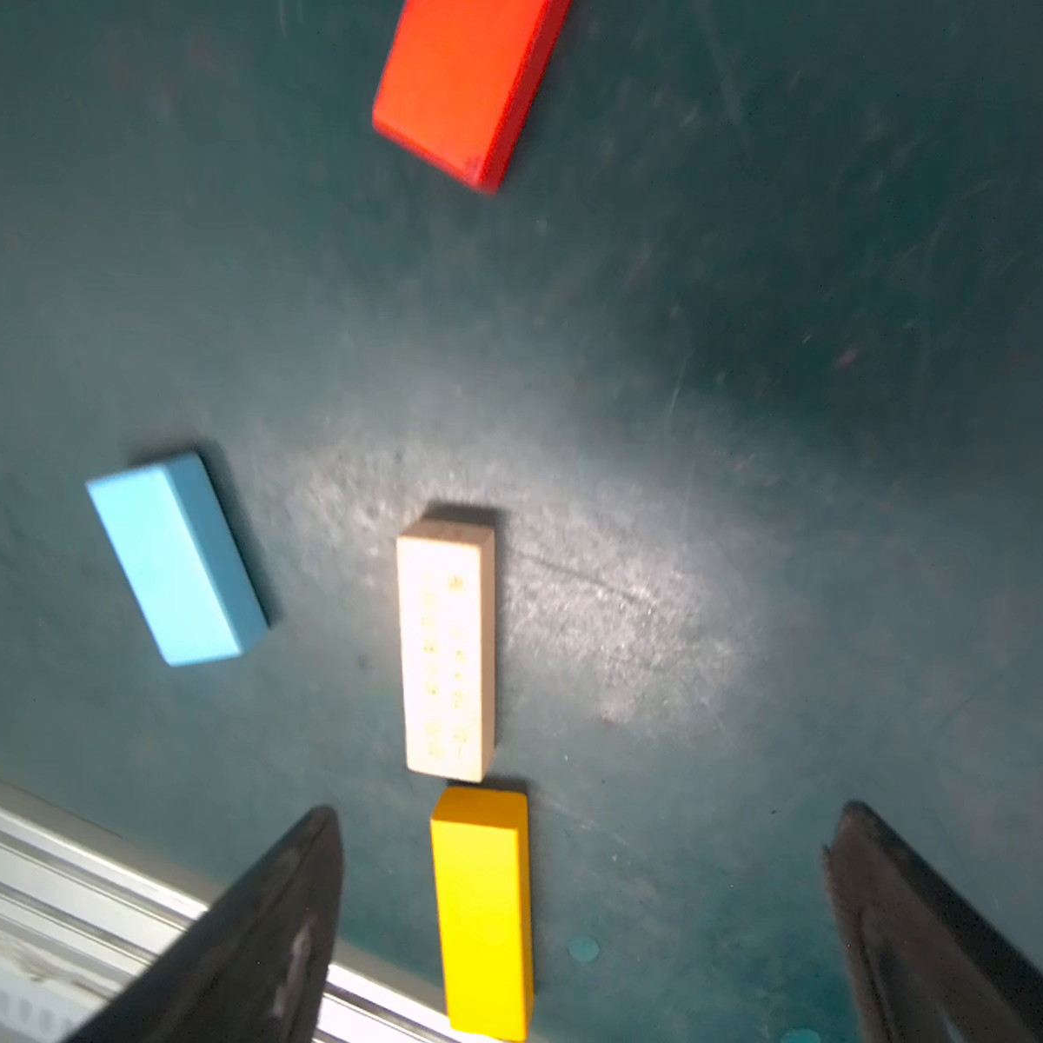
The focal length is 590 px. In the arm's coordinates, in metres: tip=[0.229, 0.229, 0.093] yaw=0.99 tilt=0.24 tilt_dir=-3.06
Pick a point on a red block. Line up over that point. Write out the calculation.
Red block: at (469, 49)
Going straight down, the gripper lands at: (611, 612)
Error right in the picture ≈ -0.033 m
Error up in the picture ≈ 0.130 m
Picture right, in the arm's axes = (cos(yaw), sin(yaw)) = (cos(0.99), sin(0.99)) = (0.549, 0.836)
Picture up, in the arm's axes = (-sin(yaw), cos(yaw)) = (-0.836, 0.549)
Move = error right × picture right + error up × picture up = -0.033 × (0.549, 0.836) + 0.130 × (-0.836, 0.549) = (-0.127, 0.044) m
Goal = tip + move = (0.229, 0.229) + (-0.127, 0.044) = (0.102, 0.273) m
Length of the move = √((-0.127)² + 0.044²) = 0.134 m
Lined up before the move (within 0.02 m)? 0.134 ≥ 0.02, so no
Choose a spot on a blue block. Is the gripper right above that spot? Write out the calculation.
Blue block: at (156, 505)
Going straight down, the gripper lands at: (611, 612)
Error right in the picture ≈ -0.133 m
Error up in the picture ≈ 0.030 m
Picture right, in the arm's axes = (cos(yaw), sin(yaw)) = (cos(0.99), sin(0.99)) = (0.549, 0.836)
Picture up, in the arm's axes = (-sin(yaw), cos(yaw)) = (-0.836, 0.549)
Move = error right × picture right + error up × picture up = -0.133 × (0.549, 0.836) + 0.030 × (-0.836, 0.549) = (-0.098, -0.095) m
Goal = tip + move = (0.229, 0.229) + (-0.098, -0.095) = (0.131, 0.134) m
Length of the move = √((-0.098)² + (-0.095)²) = 0.136 m
Lined up (within 0.02 m)? 0.136 ≥ 0.02, so no
